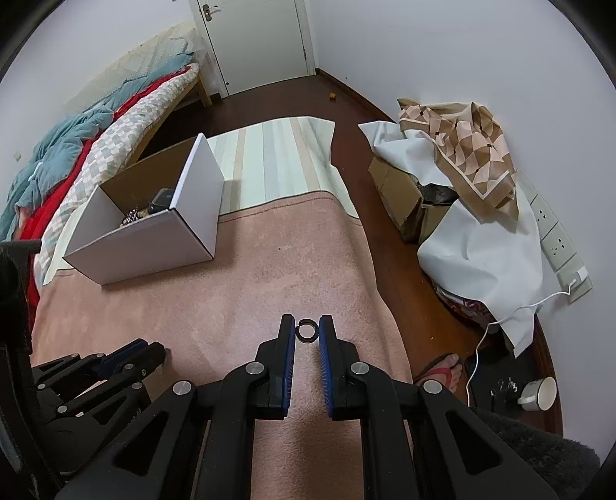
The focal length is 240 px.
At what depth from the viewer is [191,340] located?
0.17 meters

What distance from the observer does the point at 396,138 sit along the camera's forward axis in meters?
0.67

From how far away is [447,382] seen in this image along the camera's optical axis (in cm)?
42.8

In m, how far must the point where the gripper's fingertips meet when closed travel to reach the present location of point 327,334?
0.03

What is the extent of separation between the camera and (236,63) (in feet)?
4.97

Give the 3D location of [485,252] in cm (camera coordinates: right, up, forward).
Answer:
(42.5, 2.2, 44.7)

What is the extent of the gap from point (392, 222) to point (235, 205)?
24.61 inches

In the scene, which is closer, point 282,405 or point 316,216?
point 282,405

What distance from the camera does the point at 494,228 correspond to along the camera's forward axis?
440 millimetres

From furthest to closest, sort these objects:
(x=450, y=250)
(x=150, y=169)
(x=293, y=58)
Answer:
1. (x=293, y=58)
2. (x=450, y=250)
3. (x=150, y=169)

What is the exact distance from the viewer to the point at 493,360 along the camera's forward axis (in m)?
0.44

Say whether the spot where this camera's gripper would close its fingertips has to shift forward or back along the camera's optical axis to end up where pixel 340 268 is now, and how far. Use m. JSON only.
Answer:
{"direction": "forward", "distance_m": 0.056}

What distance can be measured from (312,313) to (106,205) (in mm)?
308

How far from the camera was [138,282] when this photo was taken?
0.679ft

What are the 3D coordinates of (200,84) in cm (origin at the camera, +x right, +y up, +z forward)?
(-92.4, 154.3, 147.9)

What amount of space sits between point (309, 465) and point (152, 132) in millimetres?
1185

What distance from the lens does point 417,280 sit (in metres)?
0.63

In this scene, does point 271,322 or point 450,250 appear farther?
point 450,250

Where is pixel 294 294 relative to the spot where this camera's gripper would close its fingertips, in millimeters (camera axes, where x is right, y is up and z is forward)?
(-10, 11, 49)

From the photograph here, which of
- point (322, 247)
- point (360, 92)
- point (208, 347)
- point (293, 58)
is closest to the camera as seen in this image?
point (208, 347)

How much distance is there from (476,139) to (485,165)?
0.08m

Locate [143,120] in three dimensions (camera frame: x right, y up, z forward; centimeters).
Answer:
(-65.3, 56.5, 65.7)

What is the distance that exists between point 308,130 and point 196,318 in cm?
30.0

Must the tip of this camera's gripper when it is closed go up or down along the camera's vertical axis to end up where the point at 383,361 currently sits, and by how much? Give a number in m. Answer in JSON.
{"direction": "down", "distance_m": 0.032}

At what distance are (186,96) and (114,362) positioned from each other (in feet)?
8.09

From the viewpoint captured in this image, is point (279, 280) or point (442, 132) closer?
point (279, 280)

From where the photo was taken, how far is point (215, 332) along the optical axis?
17.0 centimetres
